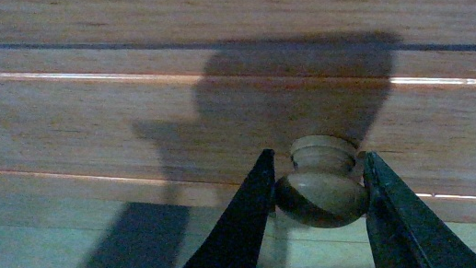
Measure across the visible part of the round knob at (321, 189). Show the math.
Actual size: about 2.4 cm
Edges: (321, 134), (321, 227)
Apparent size = 227 - 134 = 93 px
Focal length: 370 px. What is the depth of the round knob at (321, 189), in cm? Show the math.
Depth = focal length * actual size / apparent size = 370 * 2.4 / 93 = 9.5 cm
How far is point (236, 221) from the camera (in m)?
0.07
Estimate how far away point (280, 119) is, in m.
0.10
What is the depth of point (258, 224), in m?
0.07
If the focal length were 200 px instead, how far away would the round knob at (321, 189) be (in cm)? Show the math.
Depth = focal length * actual size / apparent size = 200 * 2.4 / 93 = 5.2 cm
